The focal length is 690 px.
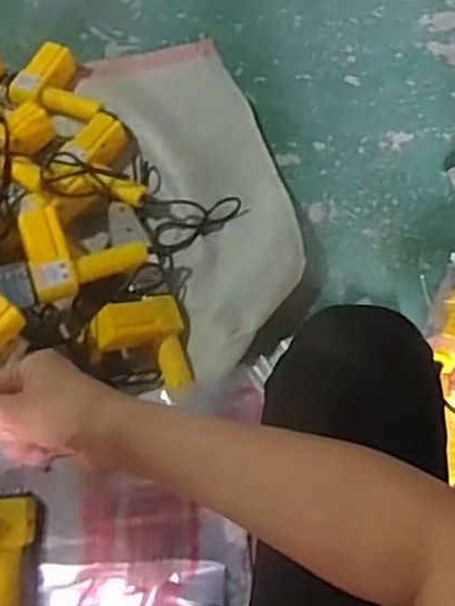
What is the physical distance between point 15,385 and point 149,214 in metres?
0.546

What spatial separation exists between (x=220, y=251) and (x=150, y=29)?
46.0 centimetres

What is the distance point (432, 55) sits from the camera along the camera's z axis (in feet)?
3.785

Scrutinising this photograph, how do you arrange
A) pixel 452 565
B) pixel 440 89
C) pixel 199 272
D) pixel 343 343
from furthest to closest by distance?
pixel 440 89 > pixel 199 272 > pixel 343 343 > pixel 452 565

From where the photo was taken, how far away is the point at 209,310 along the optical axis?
96.1 cm

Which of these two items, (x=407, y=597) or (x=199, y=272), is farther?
(x=199, y=272)

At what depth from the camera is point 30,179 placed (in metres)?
1.009

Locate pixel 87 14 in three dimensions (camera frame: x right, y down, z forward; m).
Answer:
(-0.249, -0.517, 1.201)

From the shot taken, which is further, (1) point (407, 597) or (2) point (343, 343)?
(2) point (343, 343)

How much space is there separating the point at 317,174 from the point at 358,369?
24.57 inches

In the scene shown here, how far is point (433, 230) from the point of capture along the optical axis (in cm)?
102.8

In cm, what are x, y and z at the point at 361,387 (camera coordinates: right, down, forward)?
(9.9, 5.9, 50.5)

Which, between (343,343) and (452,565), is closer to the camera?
(452,565)

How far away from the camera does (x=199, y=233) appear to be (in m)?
1.032

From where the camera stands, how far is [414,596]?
385 mm

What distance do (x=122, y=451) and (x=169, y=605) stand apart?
0.437 meters

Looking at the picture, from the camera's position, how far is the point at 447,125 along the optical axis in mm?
1104

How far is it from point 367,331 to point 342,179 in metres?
0.618

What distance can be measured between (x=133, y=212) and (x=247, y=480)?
0.650 m

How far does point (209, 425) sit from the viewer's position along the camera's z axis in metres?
0.447

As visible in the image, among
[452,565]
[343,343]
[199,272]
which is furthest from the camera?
[199,272]

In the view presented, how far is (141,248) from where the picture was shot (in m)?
0.930

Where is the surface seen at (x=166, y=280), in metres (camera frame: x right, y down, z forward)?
(-0.082, -0.035, 0.973)
